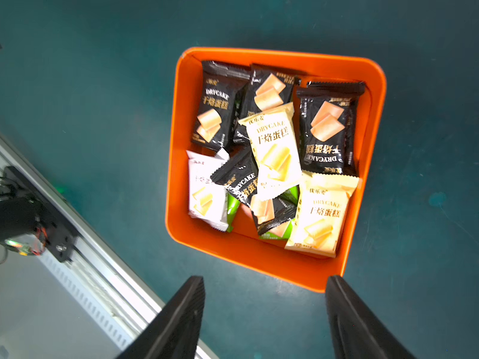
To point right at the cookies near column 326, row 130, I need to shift 6cm to the right and 4cm up.
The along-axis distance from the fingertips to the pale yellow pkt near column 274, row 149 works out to 12cm.
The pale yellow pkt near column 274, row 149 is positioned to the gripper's right.
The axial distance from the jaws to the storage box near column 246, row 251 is 10cm.
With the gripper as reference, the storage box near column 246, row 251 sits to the left.
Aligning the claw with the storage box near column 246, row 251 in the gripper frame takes 2cm to the left and 8cm down.
